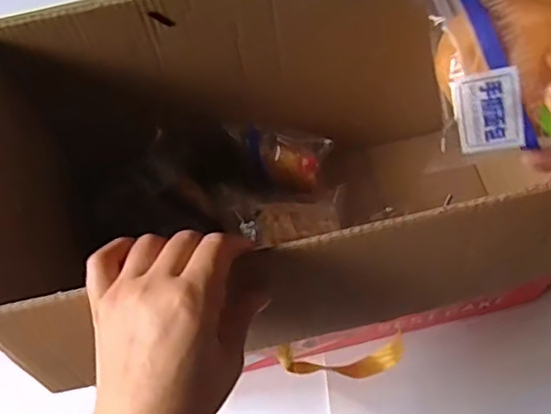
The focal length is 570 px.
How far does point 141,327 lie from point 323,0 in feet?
1.065

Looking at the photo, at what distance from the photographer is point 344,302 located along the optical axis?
15.22 inches

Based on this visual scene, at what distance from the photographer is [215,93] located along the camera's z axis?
56.1cm

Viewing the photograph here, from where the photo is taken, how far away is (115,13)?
46.4 cm

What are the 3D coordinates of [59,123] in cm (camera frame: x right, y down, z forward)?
(-20.6, -7.9, 56.6)

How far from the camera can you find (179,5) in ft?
1.532

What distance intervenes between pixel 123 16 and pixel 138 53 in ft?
0.127

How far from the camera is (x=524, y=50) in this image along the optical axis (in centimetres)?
27.6

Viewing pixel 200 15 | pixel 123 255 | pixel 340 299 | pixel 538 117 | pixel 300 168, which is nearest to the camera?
pixel 538 117

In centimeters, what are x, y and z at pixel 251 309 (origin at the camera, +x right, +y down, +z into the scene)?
(-1.4, 6.6, 36.0)

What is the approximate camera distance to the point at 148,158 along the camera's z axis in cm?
54.3

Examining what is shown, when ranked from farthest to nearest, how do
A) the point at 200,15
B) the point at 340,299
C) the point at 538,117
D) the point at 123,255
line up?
1. the point at 200,15
2. the point at 340,299
3. the point at 123,255
4. the point at 538,117

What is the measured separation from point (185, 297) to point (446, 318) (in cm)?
33.3

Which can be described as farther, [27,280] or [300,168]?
[300,168]

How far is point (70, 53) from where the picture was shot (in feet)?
1.603

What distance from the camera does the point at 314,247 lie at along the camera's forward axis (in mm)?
335

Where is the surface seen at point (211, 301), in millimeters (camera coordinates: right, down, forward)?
(-33, 49, 294)

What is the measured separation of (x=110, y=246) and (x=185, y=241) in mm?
44

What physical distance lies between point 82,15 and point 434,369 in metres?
0.434

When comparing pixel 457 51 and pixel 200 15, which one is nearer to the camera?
pixel 457 51

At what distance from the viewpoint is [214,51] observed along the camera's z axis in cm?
52.0

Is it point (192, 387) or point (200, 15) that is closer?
point (192, 387)

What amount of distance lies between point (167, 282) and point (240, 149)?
0.995ft
